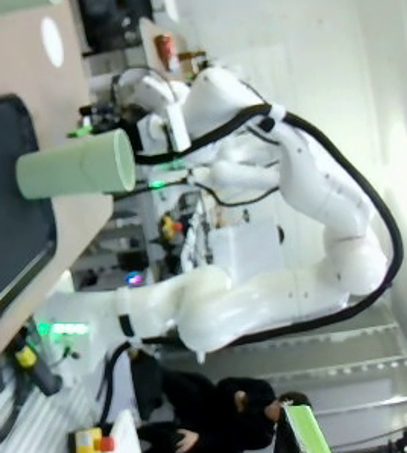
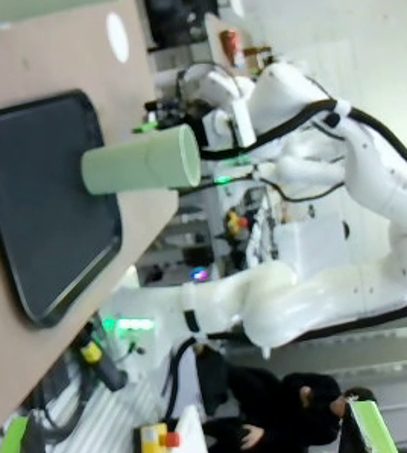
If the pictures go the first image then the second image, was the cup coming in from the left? yes
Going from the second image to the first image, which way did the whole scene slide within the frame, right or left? left
